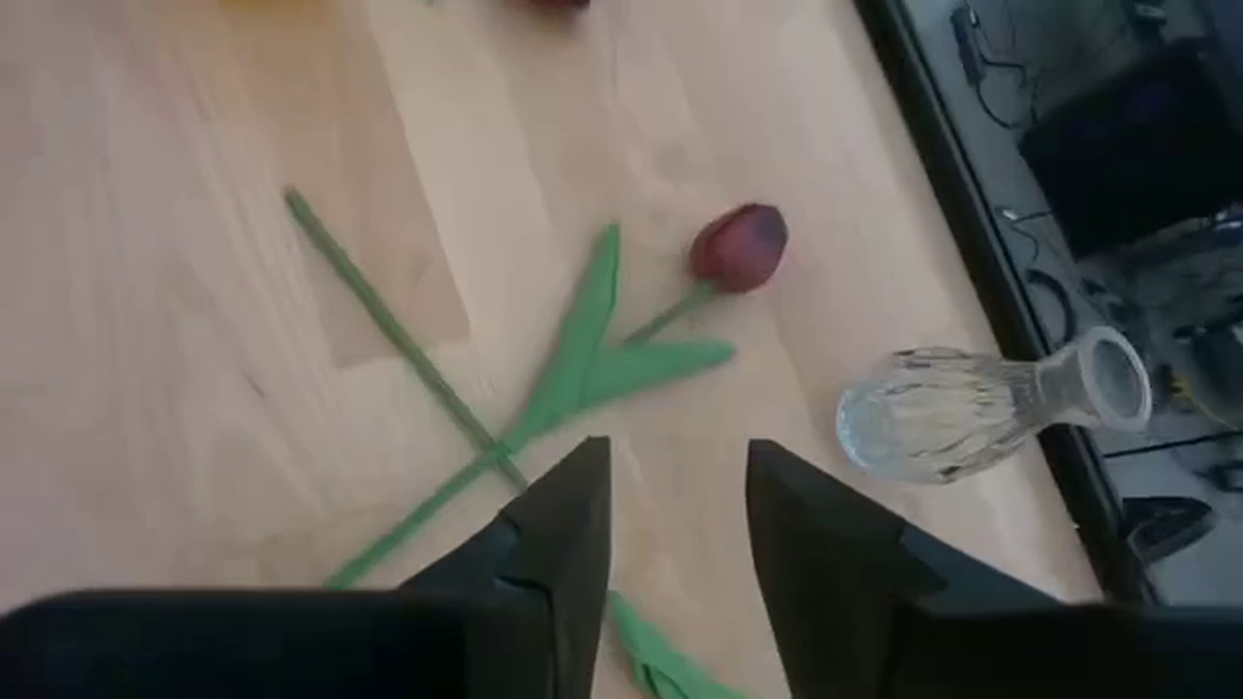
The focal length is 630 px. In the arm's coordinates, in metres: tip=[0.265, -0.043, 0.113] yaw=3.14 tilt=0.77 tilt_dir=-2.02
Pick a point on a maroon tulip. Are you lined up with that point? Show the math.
Maroon tulip: pixel (740, 247)
Where the gripper would land if lowered vertically: (514, 508)
Gap right in the picture ≈ 0.083 m
Gap up in the picture ≈ 0.106 m
Picture right, in the arm's axes = (cos(yaw), sin(yaw)) = (cos(3.14), sin(3.14)) = (-1.000, 0.002)
Picture up, in the arm's axes = (-sin(yaw), cos(yaw)) = (-0.002, -1.000)
Move = gap right · picture right + gap up · picture up = 0.083 · (-1.000, 0.002) + 0.106 · (-0.002, -1.000) = (-0.083, -0.106) m
New position = tip + move = (0.265, -0.043) + (-0.083, -0.106) = (0.182, -0.149) m
Length of the move = √((-0.083)² + (-0.106)²) = 0.135 m
Lined up (within 0.02 m)? 0.135 ≥ 0.02, so no
